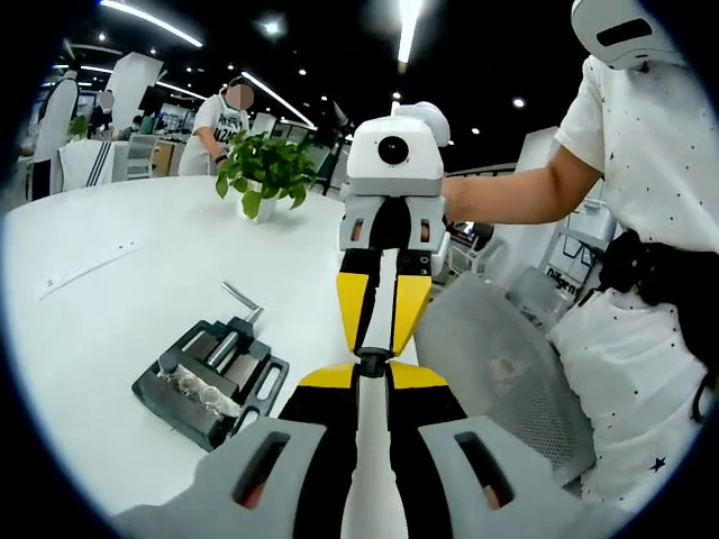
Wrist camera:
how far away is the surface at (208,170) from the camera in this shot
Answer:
~1.171 metres
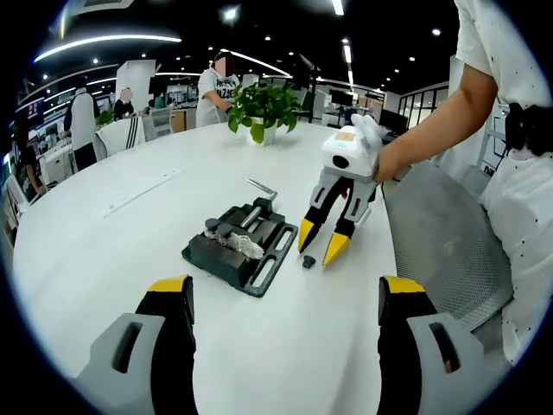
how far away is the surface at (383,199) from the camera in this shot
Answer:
~0.484 metres
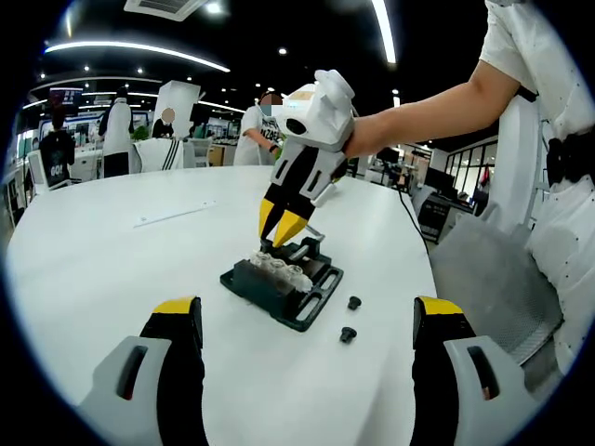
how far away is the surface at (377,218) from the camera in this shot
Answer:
~0.752 metres
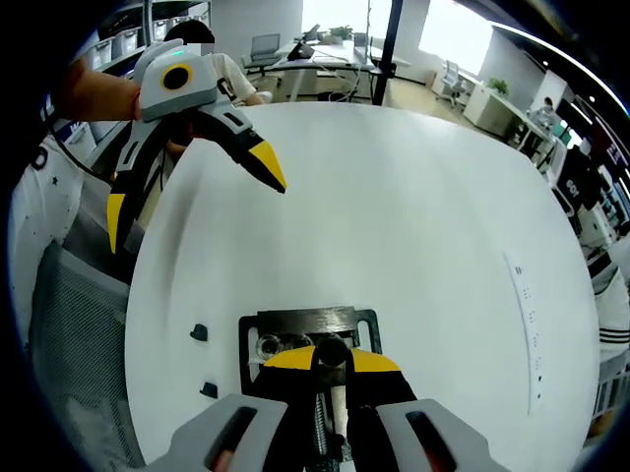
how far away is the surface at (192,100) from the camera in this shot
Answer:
~0.128 metres
